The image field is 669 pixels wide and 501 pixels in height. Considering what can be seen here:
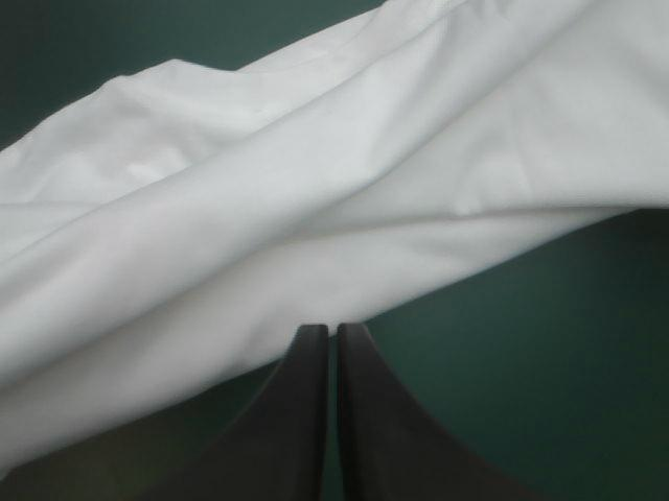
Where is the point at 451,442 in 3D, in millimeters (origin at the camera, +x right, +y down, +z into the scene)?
(17, 30, 72)

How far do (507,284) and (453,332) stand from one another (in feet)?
0.122

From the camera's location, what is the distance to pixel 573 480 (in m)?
0.260

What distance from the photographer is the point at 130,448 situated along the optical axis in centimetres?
25.1

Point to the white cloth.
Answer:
[315, 188]

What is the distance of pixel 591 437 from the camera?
0.262 metres

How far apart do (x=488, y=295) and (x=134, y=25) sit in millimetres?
228

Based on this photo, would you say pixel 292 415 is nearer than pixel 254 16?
Yes

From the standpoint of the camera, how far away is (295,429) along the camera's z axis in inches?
2.94

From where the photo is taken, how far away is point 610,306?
26.7 cm

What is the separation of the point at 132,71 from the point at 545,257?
9.08 inches

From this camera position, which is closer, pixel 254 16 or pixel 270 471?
pixel 270 471

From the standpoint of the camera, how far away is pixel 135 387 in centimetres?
21.3

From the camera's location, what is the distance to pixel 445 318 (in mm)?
265

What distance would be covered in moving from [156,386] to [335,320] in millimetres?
78

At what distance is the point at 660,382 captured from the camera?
0.265m

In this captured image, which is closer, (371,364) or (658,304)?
(371,364)

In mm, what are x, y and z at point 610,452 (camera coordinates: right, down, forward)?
(140, 114, 261)
